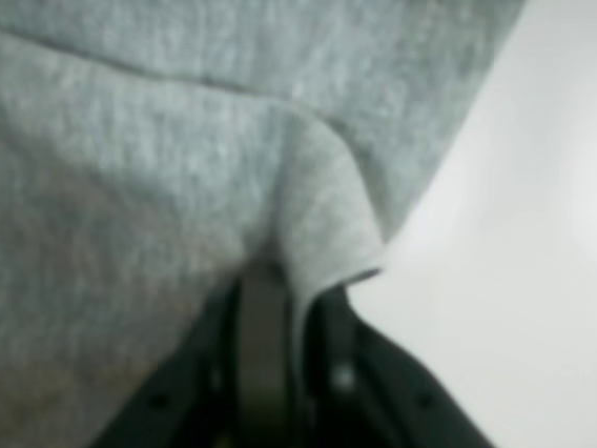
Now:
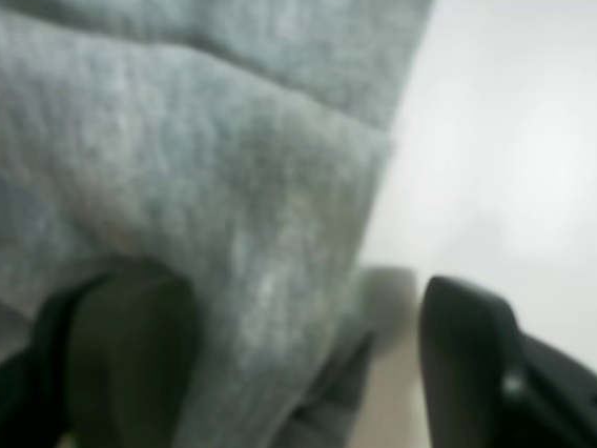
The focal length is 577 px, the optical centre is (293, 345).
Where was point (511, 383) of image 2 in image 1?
on the gripper
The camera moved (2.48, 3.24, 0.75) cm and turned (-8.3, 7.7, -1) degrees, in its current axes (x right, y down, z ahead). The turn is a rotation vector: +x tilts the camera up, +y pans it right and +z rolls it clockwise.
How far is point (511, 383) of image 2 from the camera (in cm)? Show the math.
Same point in image 1: it moves with the camera, so can't triangulate
Depth ≈ 7.4 cm
